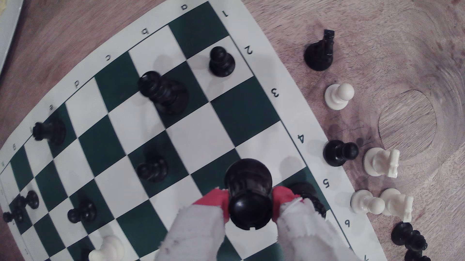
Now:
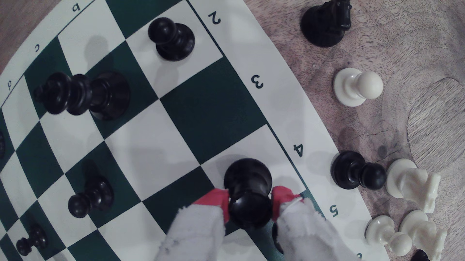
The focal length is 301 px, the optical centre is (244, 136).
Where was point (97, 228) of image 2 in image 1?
[149, 198]
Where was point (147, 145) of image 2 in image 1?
[198, 133]
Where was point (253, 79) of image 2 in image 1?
[272, 91]
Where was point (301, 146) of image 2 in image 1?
[302, 135]
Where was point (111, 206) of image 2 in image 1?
[164, 178]
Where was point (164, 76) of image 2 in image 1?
[214, 87]
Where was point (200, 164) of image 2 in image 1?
[234, 147]
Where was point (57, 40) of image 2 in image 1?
[128, 54]
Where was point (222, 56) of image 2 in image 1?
[253, 75]
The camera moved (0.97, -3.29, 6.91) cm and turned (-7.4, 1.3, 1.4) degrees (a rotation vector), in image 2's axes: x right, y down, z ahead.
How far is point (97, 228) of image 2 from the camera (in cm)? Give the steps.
Match in image 1: (149, 198)
Lens distortion: too large to triangulate
Depth ≈ 14.4 cm
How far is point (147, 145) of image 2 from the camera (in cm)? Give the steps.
Match in image 1: (198, 133)
Lens distortion: too large to triangulate
Depth ≈ 13.9 cm
